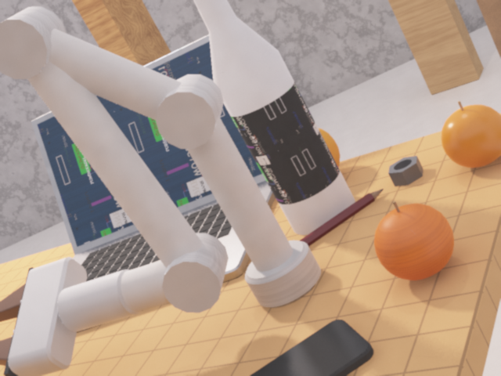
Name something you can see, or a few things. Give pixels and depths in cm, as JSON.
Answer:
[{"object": "pencil", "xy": [340, 218], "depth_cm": 85.9}]

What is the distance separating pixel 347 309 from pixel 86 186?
0.581 metres

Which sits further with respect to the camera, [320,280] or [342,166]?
[342,166]

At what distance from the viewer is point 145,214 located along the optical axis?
2.353ft

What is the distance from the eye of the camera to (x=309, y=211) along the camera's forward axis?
0.867 metres

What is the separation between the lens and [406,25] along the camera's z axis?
3.280 meters

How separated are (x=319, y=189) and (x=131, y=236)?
0.373 meters

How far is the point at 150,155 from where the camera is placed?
1.134 metres

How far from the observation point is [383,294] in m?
0.698

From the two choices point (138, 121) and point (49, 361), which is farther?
point (138, 121)

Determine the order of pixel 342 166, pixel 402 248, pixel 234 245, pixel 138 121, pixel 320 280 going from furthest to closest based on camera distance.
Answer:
pixel 138 121 → pixel 342 166 → pixel 234 245 → pixel 320 280 → pixel 402 248

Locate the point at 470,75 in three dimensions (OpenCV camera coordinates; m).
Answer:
(0.884, -0.451, 3.283)

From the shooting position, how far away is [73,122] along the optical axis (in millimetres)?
709

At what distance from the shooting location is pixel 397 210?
67.5 cm

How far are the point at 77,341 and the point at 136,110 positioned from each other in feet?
1.117

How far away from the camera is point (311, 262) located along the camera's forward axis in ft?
2.523

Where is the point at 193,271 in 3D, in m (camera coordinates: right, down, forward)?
(-0.049, 0.072, 0.711)

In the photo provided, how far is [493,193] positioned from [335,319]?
19.6cm
